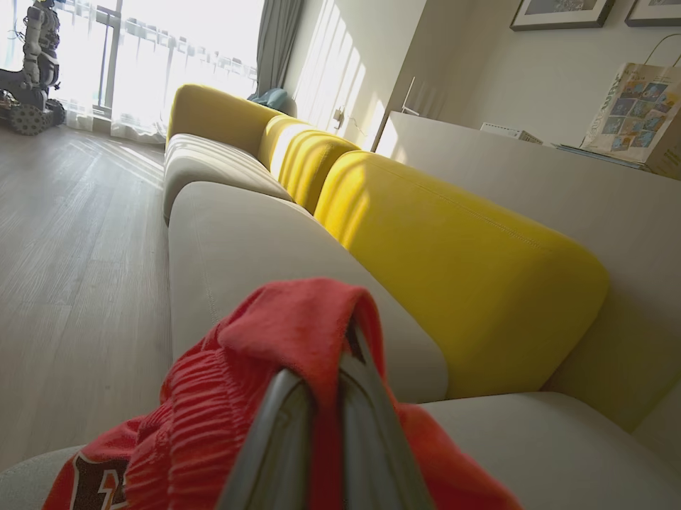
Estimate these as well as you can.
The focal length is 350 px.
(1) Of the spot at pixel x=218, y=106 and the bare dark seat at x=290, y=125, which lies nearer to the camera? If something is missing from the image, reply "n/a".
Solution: n/a
(2) What is the direct line distance between the spot at pixel x=100, y=18 and the seat at x=580, y=440, in feet? Number only. If something is missing from the image, reply "n/a".
Solution: 13.4
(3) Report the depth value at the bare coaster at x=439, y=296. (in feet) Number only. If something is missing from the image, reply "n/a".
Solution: n/a
